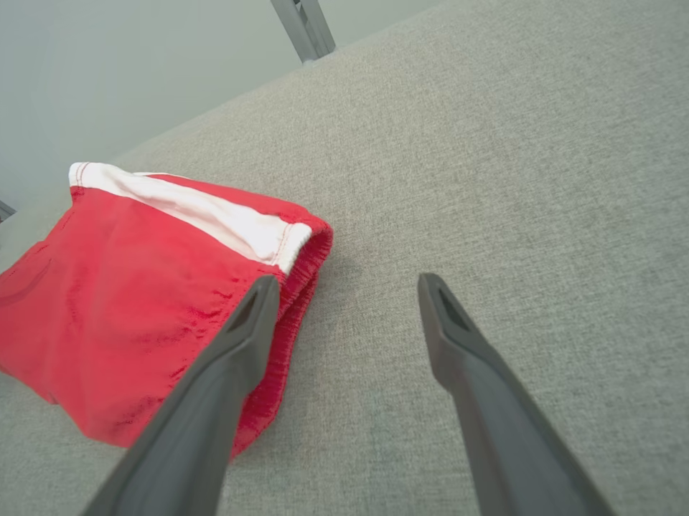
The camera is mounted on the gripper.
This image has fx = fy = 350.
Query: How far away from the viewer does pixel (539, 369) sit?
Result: Around 13.3 cm.
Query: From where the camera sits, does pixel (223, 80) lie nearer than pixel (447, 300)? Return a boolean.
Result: False
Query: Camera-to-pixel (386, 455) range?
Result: Around 13.8 cm.
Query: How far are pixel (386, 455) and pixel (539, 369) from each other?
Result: Around 6.7 cm.
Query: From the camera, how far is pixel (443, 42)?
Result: Around 28.2 cm.
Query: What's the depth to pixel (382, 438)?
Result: Around 14.1 cm.
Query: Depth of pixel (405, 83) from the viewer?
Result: Around 26.4 cm.
